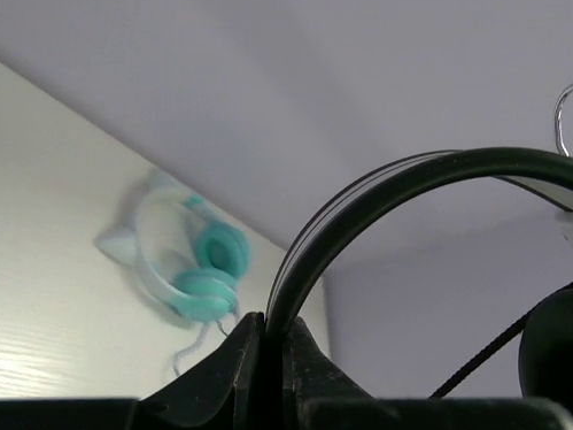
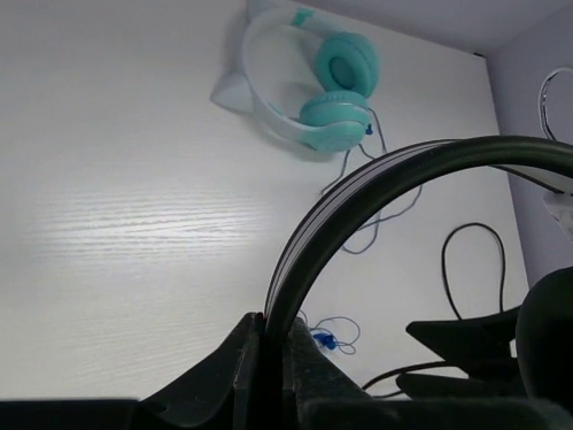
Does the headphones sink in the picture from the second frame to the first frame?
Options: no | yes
yes
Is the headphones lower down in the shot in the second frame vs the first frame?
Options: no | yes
no
